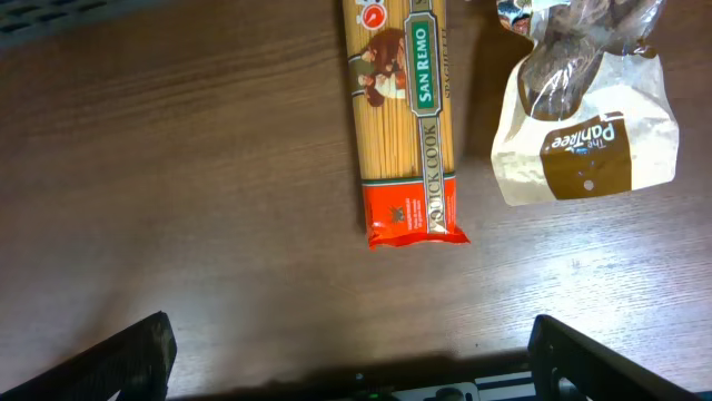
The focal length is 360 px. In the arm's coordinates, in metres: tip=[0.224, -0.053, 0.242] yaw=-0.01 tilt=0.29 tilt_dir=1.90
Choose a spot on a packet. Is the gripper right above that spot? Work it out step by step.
Packet: at (586, 138)
Where the gripper would land: (379, 199)
Error right in the image ≈ 0.170 m
Error up in the image ≈ 0.054 m
Image right, in the arm's axes = (cos(yaw), sin(yaw)) = (cos(-0.01), sin(-0.01)) = (1.000, -0.010)
Image up, in the arm's axes = (-sin(yaw), cos(yaw)) = (0.010, 1.000)
Move = error right × image right + error up × image up = 0.170 × (1.000, -0.010) + 0.054 × (0.010, 1.000) = (0.171, 0.052) m
New position = tip + move = (0.224, -0.053) + (0.171, 0.052) = (0.395, -0.001) m
Length of the move = √(0.171² + 0.052²) = 0.179 m
Lined up (within 0.02 m)? 0.179 ≥ 0.02, so no
